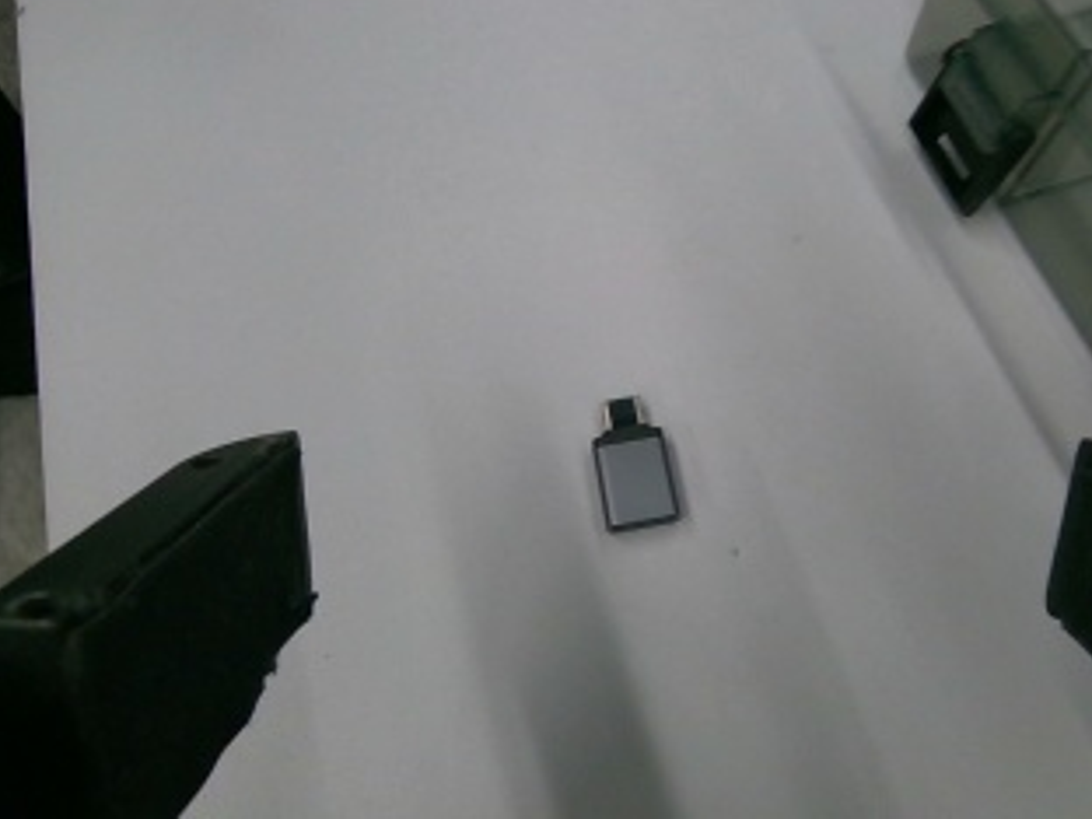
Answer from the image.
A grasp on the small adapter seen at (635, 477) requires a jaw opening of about 1.4 cm.
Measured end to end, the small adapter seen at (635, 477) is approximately 2.6 cm.
